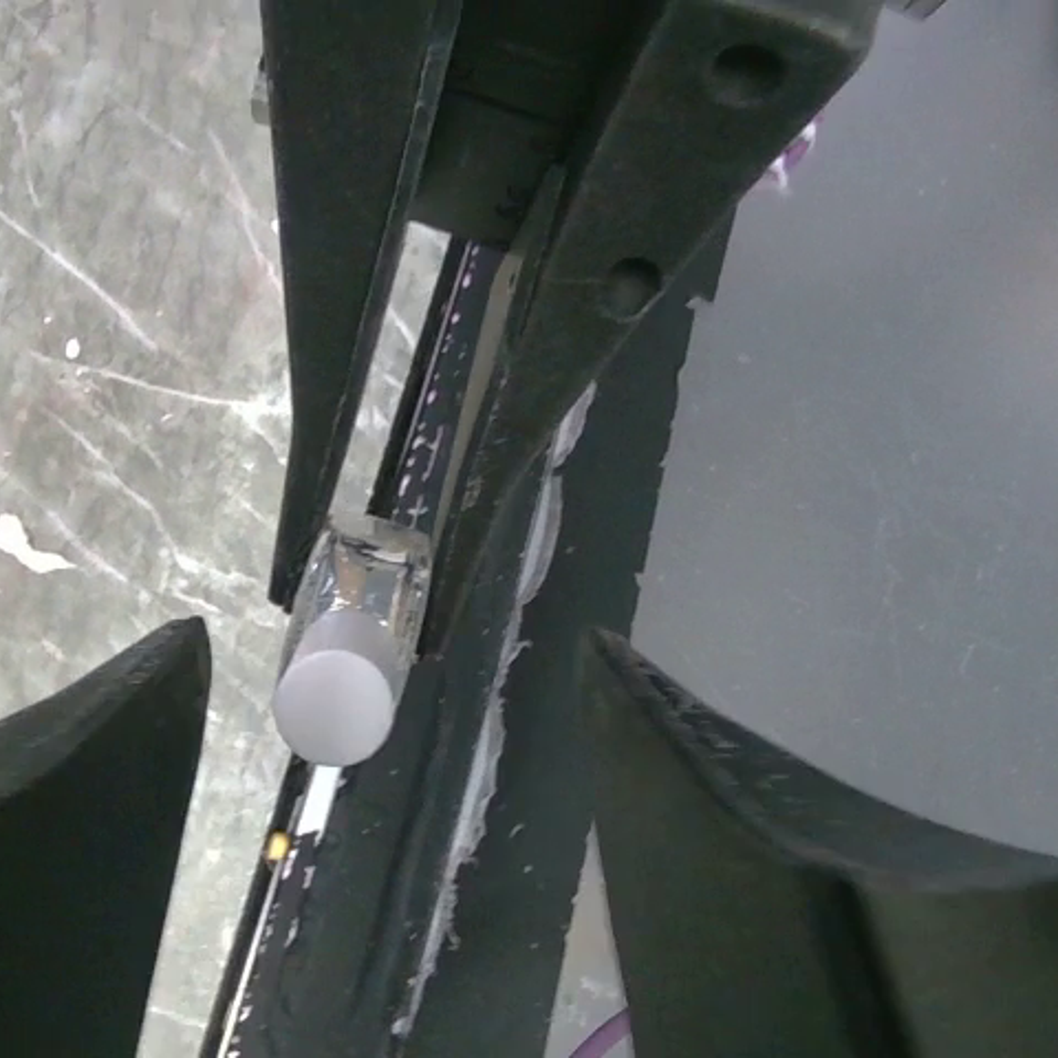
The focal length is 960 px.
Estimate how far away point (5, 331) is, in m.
0.377
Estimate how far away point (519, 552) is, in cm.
41.2
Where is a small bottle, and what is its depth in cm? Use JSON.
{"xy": [349, 651], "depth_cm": 13.9}
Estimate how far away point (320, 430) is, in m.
0.149
